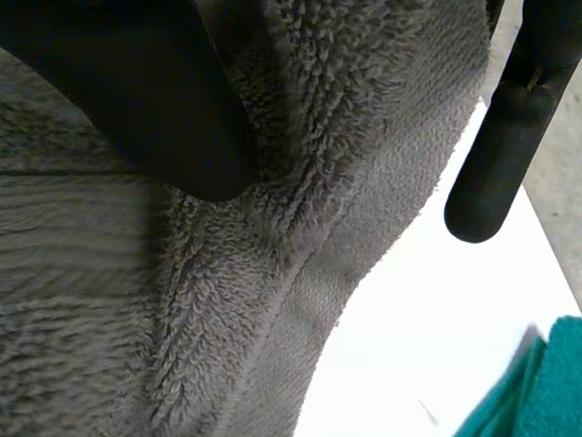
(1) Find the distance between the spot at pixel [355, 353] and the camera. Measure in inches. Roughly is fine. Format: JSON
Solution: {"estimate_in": 8}
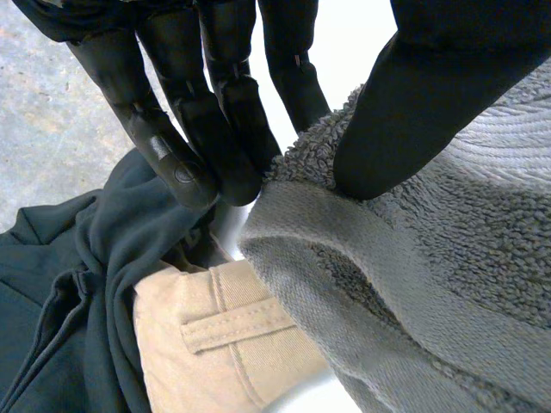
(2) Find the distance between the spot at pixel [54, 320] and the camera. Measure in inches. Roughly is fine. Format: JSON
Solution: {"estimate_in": 8}
